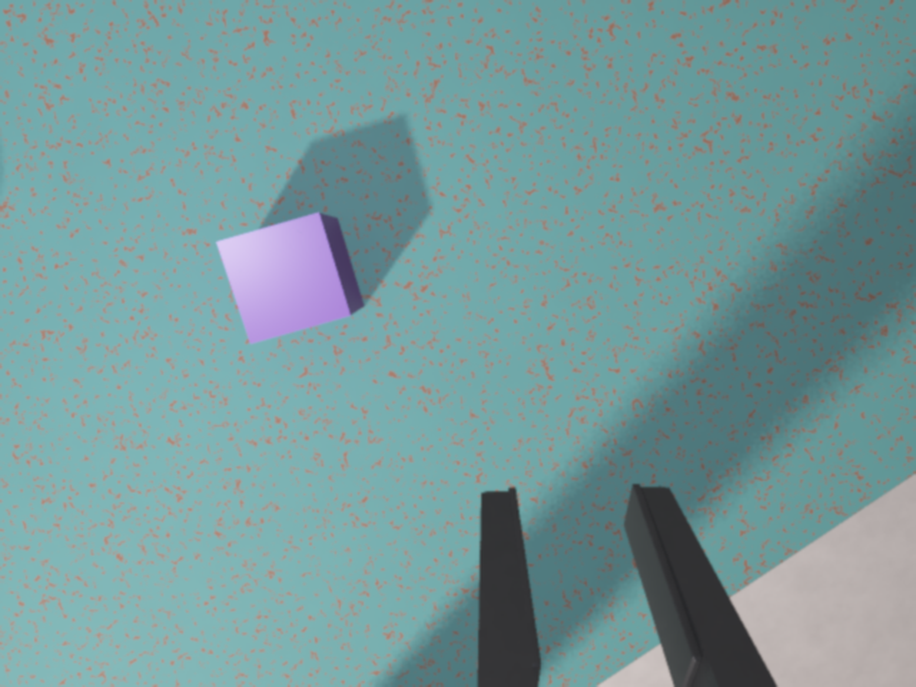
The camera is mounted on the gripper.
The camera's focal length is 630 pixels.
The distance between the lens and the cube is 0.28 m.
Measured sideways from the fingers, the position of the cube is 0.09 m left.
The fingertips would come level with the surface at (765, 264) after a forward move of 0.22 m.
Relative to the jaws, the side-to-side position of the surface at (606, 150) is 0.06 m right.
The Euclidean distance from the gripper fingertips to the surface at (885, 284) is 0.31 m.
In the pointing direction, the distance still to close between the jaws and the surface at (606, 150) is 0.24 m.
